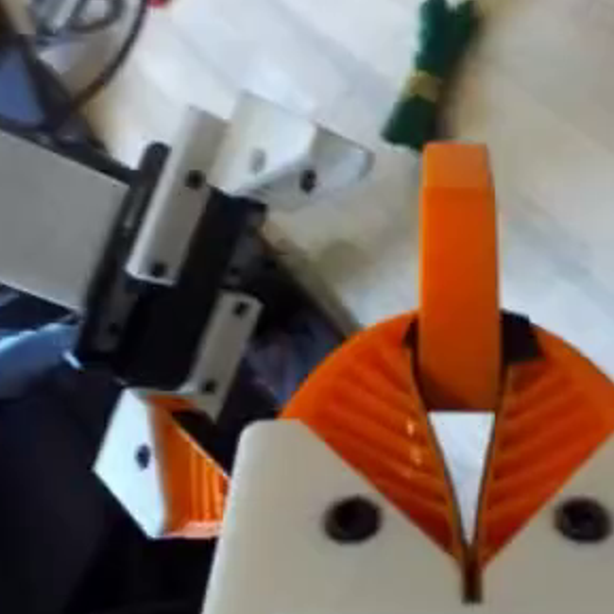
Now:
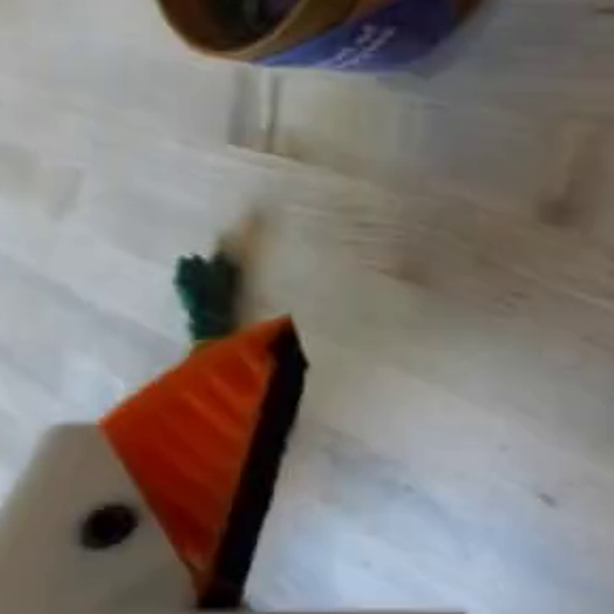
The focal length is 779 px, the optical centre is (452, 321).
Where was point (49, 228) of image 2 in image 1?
out of view
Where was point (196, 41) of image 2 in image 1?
out of view
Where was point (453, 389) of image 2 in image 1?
out of view
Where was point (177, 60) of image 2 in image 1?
out of view
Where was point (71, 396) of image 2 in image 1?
[247, 102]
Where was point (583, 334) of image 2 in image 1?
out of view
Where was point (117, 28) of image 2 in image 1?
out of view
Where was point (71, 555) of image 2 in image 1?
on the gripper
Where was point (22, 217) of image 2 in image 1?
out of view
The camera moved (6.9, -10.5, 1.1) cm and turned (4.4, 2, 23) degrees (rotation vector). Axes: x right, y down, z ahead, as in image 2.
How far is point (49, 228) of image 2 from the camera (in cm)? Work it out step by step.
Same point in image 1: out of view, so can't triangulate
Estimated depth ≈ 63.6 cm
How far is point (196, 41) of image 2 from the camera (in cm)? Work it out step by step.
Same point in image 1: out of view, so can't triangulate
Estimated depth ≈ 35.3 cm
